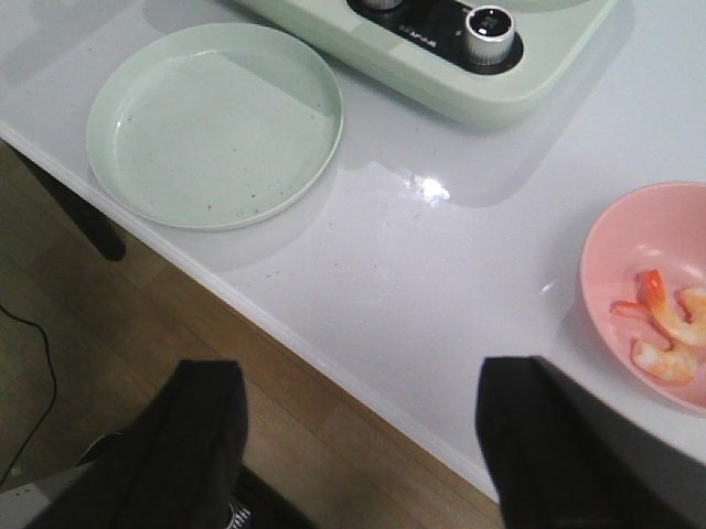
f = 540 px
3D dist point x=275, y=125 to the shrimp located at x=662, y=324: 0.292 m
the shrimp located at x=662, y=324 z-depth: 0.322 m
Distance (point x=193, y=36, point x=418, y=471): 0.863 m
point x=275, y=125 camera depth: 0.412 m
point x=407, y=481 ↔ point x=553, y=49 distance: 0.861 m
distance point x=677, y=445 to point x=41, y=76: 0.527 m
depth of point x=193, y=36: 0.437 m
depth to point x=407, y=481: 1.015 m
